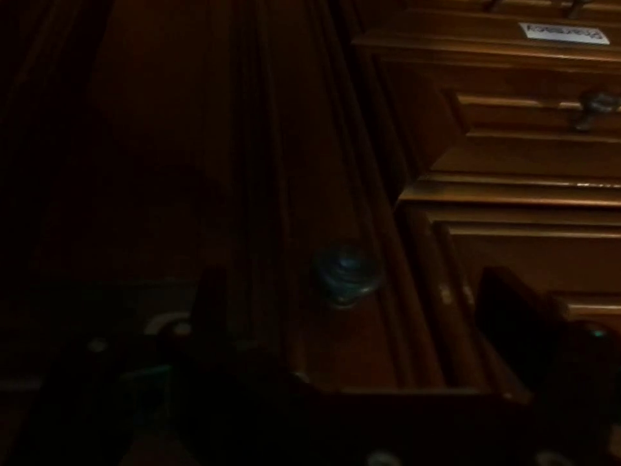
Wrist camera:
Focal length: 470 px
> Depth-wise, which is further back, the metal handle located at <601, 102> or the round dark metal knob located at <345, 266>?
metal handle
